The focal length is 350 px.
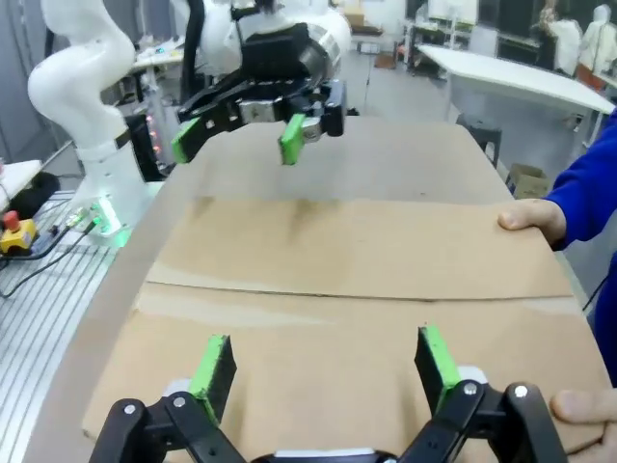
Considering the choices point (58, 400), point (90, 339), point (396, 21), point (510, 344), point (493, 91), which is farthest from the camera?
point (396, 21)

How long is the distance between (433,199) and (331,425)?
1.354 feet

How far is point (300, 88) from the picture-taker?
0.291 m

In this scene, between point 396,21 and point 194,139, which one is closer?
point 194,139

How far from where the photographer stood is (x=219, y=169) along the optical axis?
0.574m

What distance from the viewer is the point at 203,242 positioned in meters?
0.277

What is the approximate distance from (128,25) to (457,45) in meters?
4.437

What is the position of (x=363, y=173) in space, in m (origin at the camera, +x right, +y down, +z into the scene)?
(0.089, -0.108, 0.558)

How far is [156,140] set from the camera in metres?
2.016

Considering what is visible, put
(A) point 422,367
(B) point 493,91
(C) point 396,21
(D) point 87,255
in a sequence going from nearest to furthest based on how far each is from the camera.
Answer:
1. (A) point 422,367
2. (D) point 87,255
3. (B) point 493,91
4. (C) point 396,21

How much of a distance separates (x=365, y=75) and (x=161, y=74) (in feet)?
7.942

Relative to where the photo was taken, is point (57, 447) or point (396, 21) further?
point (396, 21)

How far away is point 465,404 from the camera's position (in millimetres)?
86

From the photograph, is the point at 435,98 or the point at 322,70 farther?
the point at 435,98

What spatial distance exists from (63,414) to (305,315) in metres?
0.265

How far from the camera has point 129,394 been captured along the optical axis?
17.6 centimetres

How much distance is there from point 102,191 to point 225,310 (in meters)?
0.522

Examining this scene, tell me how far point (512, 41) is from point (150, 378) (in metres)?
6.331

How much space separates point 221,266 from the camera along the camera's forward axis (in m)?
0.258

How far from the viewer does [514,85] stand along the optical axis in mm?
1144

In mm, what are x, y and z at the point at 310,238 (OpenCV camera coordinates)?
(1, 0, 280)

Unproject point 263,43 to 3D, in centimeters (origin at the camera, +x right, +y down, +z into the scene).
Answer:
(-4.2, -17.9, 28.3)

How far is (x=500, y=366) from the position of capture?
18.5 cm
